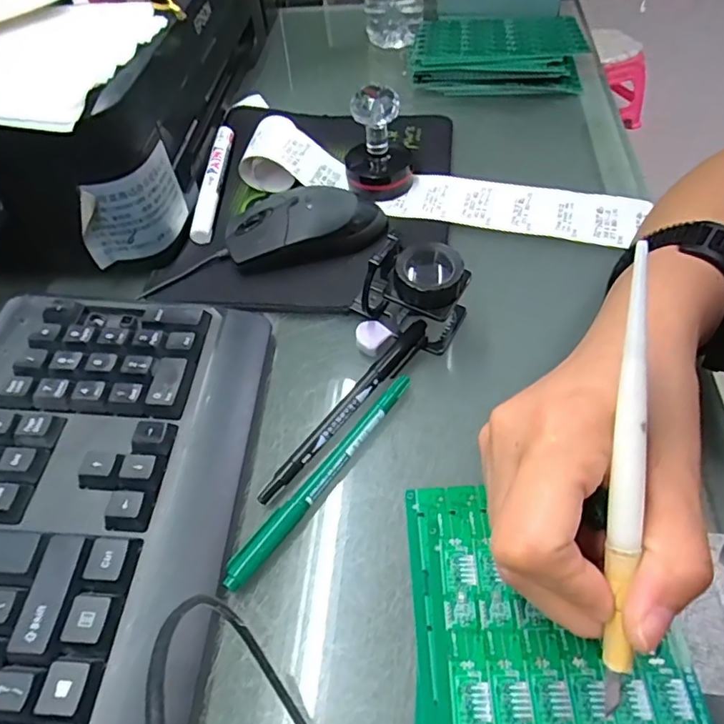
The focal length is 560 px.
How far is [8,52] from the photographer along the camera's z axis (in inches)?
13.93

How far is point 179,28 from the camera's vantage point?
1.316 ft

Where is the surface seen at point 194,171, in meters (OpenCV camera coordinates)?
(-0.132, -0.151, 0.444)

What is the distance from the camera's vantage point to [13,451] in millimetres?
275

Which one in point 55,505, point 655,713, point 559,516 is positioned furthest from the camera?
point 55,505

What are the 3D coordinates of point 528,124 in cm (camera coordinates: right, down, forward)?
(15.5, -22.1, 51.4)

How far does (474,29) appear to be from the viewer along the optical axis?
551 millimetres

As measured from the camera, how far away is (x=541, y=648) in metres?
0.20

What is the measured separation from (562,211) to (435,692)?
333 millimetres

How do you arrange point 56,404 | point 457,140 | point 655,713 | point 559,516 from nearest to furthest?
1. point 559,516
2. point 655,713
3. point 56,404
4. point 457,140

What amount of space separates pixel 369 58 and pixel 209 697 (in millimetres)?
612

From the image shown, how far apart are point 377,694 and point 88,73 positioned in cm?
36.2

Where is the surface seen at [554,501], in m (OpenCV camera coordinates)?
(0.056, 0.041, 0.164)

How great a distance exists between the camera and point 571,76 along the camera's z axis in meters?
0.51

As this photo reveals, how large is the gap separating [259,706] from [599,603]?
0.15 m

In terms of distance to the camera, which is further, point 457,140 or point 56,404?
point 457,140

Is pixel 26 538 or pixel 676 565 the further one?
pixel 26 538

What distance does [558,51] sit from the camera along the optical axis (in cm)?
50.8

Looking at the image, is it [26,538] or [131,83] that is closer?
[26,538]

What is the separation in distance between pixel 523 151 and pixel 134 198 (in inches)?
13.76

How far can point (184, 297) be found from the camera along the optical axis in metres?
0.39

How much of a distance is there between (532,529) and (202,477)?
0.18 metres

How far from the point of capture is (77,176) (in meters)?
0.34
